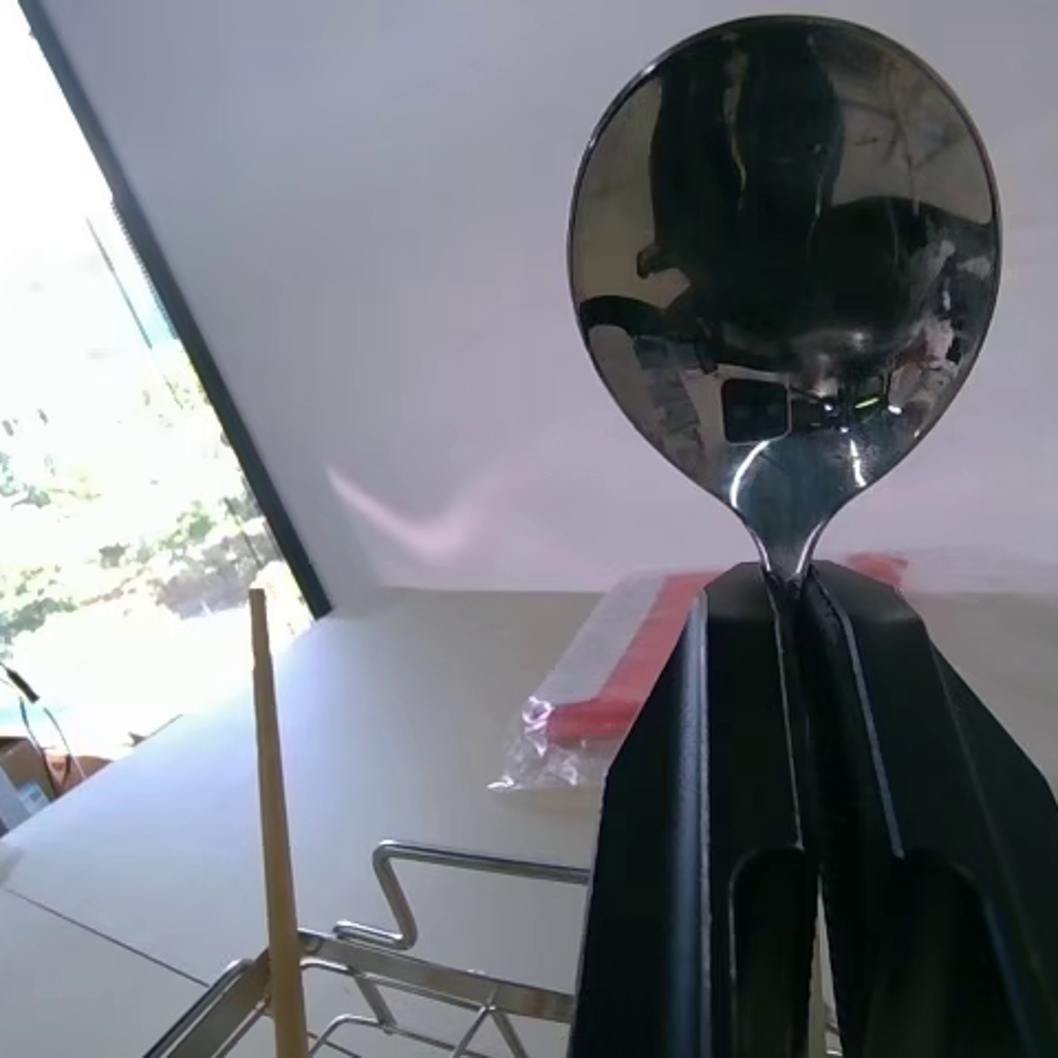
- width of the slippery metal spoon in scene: 0.050 m
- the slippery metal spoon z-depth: 0.097 m
